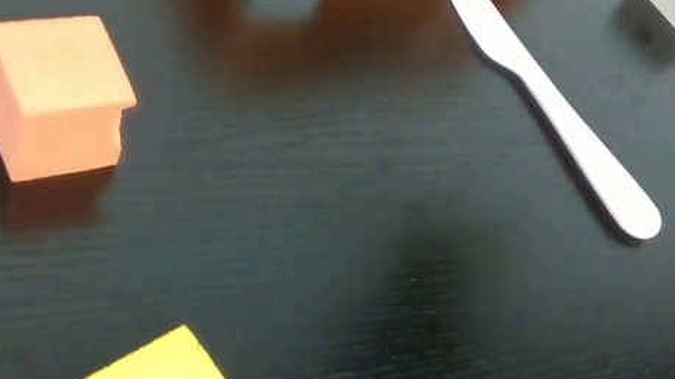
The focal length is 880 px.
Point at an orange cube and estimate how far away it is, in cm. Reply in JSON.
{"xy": [57, 91], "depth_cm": 27.8}
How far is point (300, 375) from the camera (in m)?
0.296
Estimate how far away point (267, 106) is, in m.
0.359
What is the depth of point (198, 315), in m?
0.295
